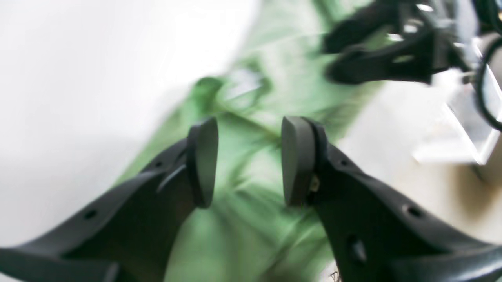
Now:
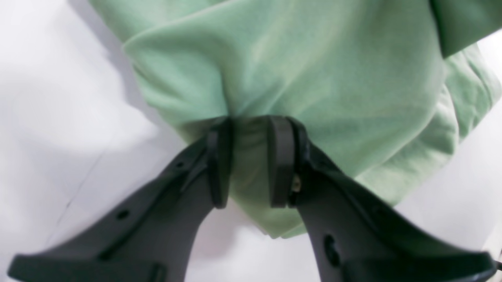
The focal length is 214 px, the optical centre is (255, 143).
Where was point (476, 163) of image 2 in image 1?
[365, 140]
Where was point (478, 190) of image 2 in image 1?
[370, 157]
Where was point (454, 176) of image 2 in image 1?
[351, 147]
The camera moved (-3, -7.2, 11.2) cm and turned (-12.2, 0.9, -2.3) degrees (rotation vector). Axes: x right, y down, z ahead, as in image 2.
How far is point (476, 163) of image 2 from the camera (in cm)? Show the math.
Same point in image 1: (365, 140)
Lens distortion: too large to triangulate
Estimated depth ~ 16.1 cm
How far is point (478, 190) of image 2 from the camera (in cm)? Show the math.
Same point in image 1: (370, 157)
Lens distortion: too large to triangulate
Estimated depth ~ 16.4 cm
